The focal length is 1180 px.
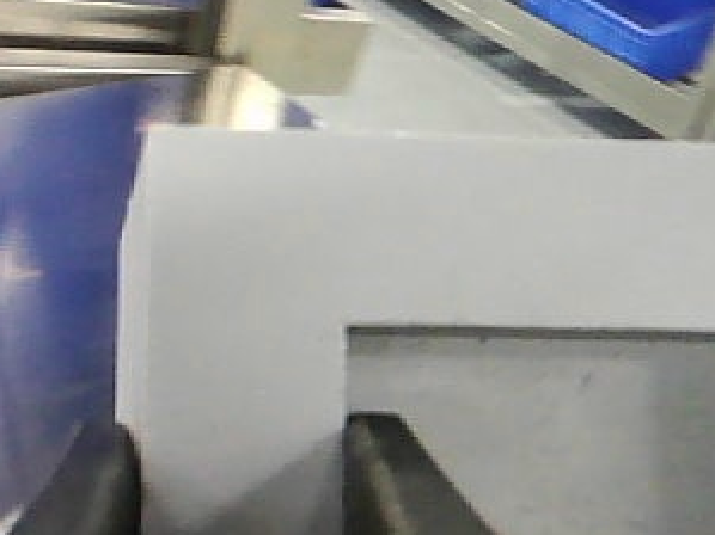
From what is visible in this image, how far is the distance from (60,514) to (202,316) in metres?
0.029

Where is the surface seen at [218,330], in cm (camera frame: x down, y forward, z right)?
(0.6, 11.8, -1.4)

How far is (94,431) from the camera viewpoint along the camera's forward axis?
0.368 feet

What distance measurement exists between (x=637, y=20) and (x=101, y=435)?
307.9 centimetres

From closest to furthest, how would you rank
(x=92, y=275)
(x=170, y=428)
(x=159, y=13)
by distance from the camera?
(x=170, y=428), (x=92, y=275), (x=159, y=13)

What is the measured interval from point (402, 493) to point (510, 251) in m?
0.034

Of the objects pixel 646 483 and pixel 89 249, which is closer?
pixel 646 483

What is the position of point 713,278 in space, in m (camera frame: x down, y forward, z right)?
(0.001, 0.129, 0.037)

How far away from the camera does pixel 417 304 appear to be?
0.401 feet

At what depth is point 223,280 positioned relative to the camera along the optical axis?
4.70 inches

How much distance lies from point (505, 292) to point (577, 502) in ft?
0.081

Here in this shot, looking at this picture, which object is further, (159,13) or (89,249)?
(159,13)

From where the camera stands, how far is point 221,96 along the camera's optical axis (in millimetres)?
751

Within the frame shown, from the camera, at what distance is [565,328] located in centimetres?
12.6

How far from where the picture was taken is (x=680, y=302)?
0.418 ft

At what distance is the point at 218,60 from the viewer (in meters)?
0.797

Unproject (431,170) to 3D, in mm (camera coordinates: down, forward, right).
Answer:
(-10, 125, 8)

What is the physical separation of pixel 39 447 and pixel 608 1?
281.3 centimetres

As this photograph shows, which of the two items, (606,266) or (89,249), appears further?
(89,249)

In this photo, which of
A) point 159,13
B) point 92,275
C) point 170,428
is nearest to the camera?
point 170,428

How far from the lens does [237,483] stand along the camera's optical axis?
11.6 cm

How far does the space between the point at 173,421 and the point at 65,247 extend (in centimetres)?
46.6

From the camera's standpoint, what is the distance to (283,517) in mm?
115
